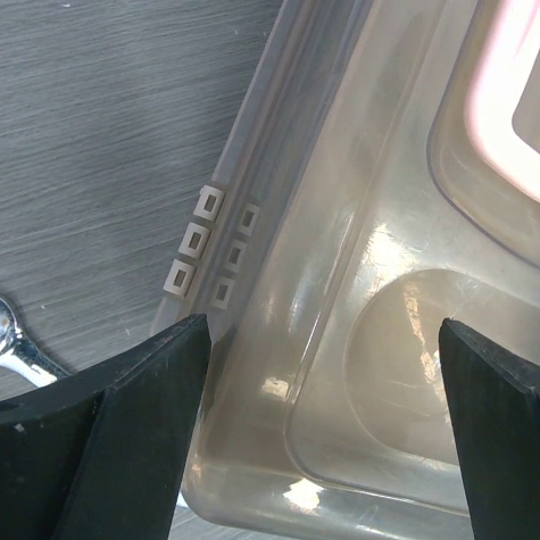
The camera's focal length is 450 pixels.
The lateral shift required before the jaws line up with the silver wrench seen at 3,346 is 0.209 metres to the left.
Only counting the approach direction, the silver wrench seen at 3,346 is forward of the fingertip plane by 0.063 metres.
